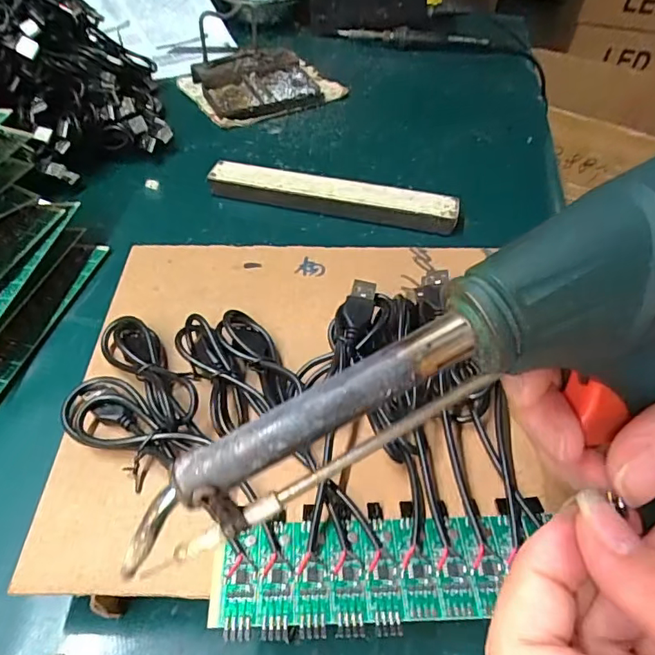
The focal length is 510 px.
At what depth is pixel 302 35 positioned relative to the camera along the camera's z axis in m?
0.659

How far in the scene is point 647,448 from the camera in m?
0.142

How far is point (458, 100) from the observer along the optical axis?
1.865 feet

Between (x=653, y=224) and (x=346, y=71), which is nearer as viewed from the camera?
(x=653, y=224)

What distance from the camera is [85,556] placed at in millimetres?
193

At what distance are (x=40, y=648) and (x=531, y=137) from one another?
538mm

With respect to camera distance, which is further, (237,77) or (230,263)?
(237,77)

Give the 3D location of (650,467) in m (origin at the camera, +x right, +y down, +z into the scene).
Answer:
(0.088, 0.038, 0.141)

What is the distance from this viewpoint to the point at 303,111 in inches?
20.69

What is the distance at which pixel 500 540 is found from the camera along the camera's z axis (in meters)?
0.202

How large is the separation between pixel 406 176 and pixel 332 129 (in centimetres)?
10.5

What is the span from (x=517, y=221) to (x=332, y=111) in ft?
0.775

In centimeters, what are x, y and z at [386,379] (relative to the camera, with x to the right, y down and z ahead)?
(1.4, 1.3, 12.5)

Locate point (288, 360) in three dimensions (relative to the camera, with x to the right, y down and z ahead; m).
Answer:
(-0.021, 0.018, 0.268)

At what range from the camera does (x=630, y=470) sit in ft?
0.461

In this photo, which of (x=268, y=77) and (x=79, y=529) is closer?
(x=79, y=529)

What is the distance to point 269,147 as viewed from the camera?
484mm

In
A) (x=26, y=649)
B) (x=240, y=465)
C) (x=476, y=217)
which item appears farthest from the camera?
(x=476, y=217)

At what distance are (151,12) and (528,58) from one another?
47.5 cm

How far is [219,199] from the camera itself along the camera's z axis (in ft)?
1.386

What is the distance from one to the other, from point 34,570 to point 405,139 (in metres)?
0.462

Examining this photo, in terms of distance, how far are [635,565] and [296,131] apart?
1.538ft

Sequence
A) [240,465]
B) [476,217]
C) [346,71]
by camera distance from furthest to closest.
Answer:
[346,71]
[476,217]
[240,465]
